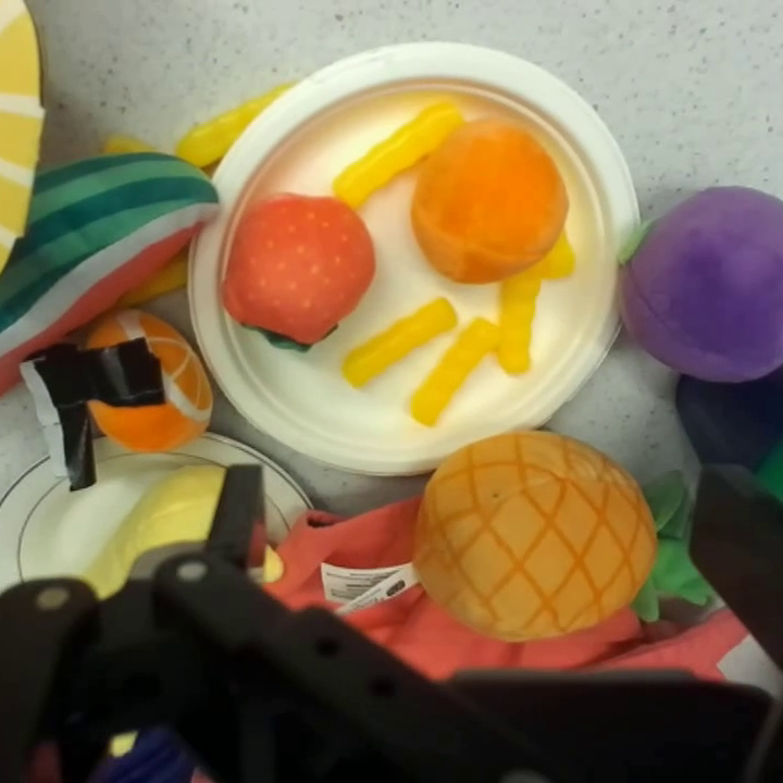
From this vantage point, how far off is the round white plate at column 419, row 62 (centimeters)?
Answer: In camera coordinates, the round white plate at column 419, row 62 has a depth of 27 cm.
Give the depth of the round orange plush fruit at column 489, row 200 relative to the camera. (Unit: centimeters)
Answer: In this image, the depth of the round orange plush fruit at column 489, row 200 is roughly 26 cm.
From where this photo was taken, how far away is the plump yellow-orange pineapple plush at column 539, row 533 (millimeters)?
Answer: The camera sees the plump yellow-orange pineapple plush at column 539, row 533 at a depth of 297 mm.
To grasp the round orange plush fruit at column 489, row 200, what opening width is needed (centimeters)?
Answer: In reality, the round orange plush fruit at column 489, row 200 is 5 cm wide.
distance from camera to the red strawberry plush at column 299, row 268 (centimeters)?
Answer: The red strawberry plush at column 299, row 268 has a depth from the camera of 27 cm.
